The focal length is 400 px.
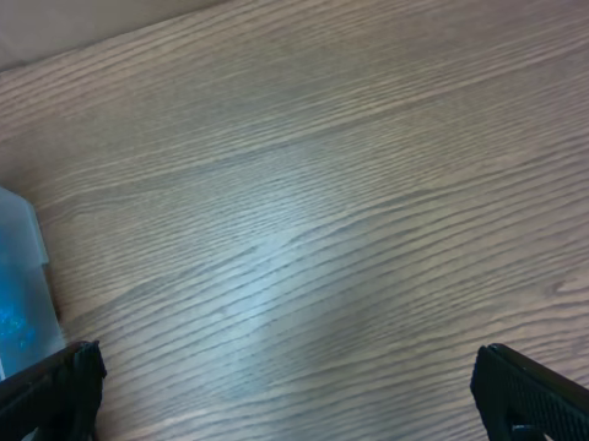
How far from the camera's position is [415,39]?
40.2cm

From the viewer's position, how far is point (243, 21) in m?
0.408

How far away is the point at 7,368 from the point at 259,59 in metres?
0.336

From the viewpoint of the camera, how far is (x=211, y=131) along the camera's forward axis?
387 millimetres

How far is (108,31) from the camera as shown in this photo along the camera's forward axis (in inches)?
15.72

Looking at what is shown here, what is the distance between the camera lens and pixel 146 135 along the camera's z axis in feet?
1.269

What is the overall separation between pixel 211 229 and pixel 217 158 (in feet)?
0.227

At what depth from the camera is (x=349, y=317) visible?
0.355m

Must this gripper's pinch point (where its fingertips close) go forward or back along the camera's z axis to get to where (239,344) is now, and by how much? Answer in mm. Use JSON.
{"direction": "forward", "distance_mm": 257}

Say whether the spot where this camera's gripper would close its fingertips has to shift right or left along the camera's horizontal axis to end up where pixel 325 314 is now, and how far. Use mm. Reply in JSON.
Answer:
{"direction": "right", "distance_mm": 30}

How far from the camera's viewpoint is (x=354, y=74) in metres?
0.396

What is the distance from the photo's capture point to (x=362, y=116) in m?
0.388

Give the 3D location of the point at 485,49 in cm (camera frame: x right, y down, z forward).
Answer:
(19.2, -17.2, 40.0)

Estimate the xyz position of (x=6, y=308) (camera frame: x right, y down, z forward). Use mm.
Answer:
(-218, 66, 295)

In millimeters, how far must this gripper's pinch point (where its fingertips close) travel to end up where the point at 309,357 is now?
269

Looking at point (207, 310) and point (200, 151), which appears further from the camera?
point (200, 151)

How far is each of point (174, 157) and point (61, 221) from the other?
123 millimetres

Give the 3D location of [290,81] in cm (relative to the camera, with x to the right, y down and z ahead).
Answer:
(-0.4, -13.9, 39.5)

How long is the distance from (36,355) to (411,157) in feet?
1.197

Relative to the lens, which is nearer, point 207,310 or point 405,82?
point 207,310

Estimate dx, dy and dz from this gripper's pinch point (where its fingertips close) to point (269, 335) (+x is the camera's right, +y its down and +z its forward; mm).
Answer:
(-20, 67, 258)

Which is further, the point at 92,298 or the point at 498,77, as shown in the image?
the point at 498,77

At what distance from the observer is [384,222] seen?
14.56 inches

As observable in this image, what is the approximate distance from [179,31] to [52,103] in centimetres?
14.9

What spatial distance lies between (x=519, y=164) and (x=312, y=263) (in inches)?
8.58
